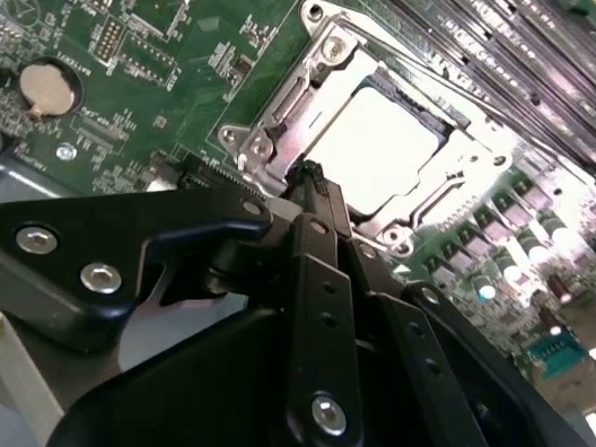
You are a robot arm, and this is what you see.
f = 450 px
Weighing the spot at pixel (88,362) against the spot at pixel (467,190) for camera distance, the nearer is the spot at pixel (88,362).
Weighing the spot at pixel (168,38) against the spot at pixel (568,402) for camera distance, the nearer is the spot at pixel (168,38).
Comparing the spot at pixel (527,341) and the spot at pixel (123,156), the smaller distance from the camera belongs to the spot at pixel (123,156).
In this image, the depth of the spot at pixel (461,67) is roughly 0.162 metres.
